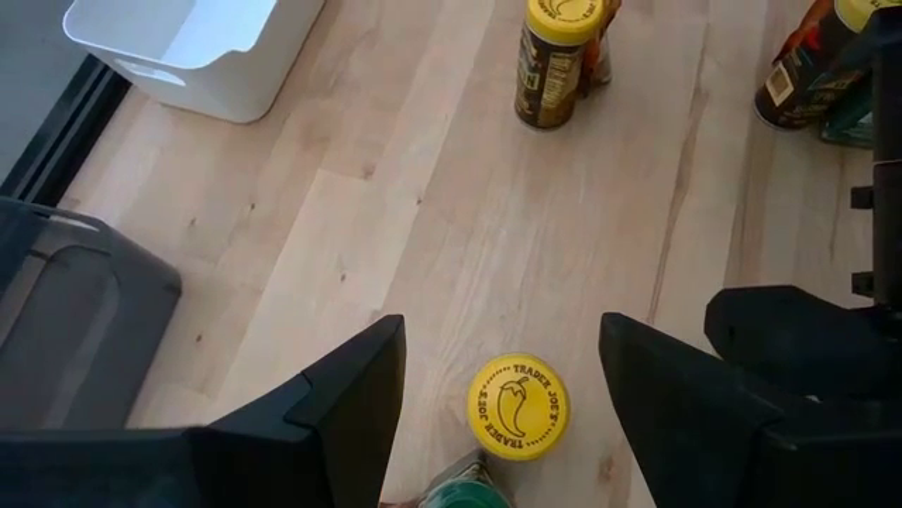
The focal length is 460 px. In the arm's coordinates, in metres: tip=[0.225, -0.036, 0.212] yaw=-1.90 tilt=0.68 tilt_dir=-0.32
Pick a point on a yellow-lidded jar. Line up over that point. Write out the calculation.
Yellow-lidded jar: pixel (517, 407)
Spot straight below the gripper: (478, 377)
Error right in the picture ~ 0.017 m
Error up in the picture ~ -0.013 m
Picture right, in the arm's axes = (cos(yaw), sin(yaw)) = (cos(-1.90), sin(-1.90)) = (-0.323, -0.946)
Picture up, in the arm's axes = (-sin(yaw), cos(yaw)) = (0.946, -0.323)
Move = error right * picture right + error up * picture up = 0.017 * (-0.323, -0.946) + (-0.013) * (0.946, -0.323) = (-0.018, -0.012) m
New position = tip + move = (0.225, -0.036) + (-0.018, -0.012) = (0.207, -0.048) m
Length of the move = sqrt((-0.018)**2 + (-0.012)**2) = 0.022 m
Lined up before the move (within 0.02 m)? 0.022 >= 0.02, so no
